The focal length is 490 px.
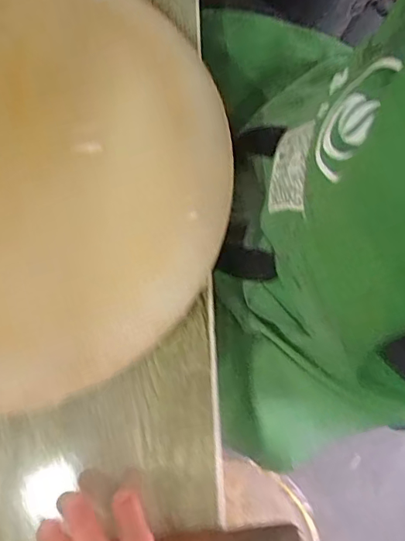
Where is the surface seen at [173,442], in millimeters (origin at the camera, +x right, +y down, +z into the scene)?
(-25, 136, 400)

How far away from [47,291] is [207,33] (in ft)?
1.107

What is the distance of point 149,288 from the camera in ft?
1.311

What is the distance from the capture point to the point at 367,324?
295 millimetres

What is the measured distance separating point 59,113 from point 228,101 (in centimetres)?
19.6

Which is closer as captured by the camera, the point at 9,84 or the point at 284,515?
the point at 9,84

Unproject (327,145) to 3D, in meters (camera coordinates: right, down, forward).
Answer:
(0.078, -0.080, 0.311)

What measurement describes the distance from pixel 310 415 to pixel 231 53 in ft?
1.250

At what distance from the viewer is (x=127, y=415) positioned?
15.57 inches

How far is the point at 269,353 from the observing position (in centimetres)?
47.5

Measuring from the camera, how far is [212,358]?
419 mm

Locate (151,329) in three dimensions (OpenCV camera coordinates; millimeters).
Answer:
(-43, 46, 396)

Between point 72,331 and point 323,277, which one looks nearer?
point 323,277

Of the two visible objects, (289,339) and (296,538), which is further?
(289,339)

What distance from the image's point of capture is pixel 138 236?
400 mm

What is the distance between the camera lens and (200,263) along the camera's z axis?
408 mm

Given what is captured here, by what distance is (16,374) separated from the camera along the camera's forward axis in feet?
1.198

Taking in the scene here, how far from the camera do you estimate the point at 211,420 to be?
16.16 inches

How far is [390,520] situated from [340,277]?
2.595 ft

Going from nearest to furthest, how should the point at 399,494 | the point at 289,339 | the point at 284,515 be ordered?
the point at 289,339 → the point at 284,515 → the point at 399,494

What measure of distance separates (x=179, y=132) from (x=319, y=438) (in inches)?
11.93

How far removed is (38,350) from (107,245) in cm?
9.9

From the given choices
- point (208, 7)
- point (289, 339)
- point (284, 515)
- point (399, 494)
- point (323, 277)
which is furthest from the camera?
point (399, 494)
